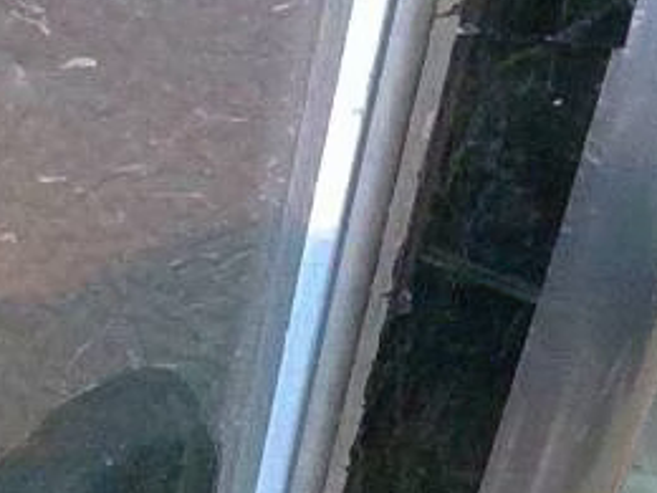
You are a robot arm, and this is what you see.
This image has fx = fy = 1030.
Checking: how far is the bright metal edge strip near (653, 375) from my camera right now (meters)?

Its depth is about 0.107 meters.

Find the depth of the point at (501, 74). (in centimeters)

I'd estimate 9.3 centimeters.

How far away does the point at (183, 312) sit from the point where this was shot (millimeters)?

Looks like 108 millimeters.

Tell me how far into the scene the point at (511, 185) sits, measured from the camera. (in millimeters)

I'd estimate 96 millimeters.

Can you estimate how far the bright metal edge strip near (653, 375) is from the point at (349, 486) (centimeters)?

approx 3.4 centimeters

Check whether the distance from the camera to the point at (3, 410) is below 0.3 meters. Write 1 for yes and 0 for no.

1

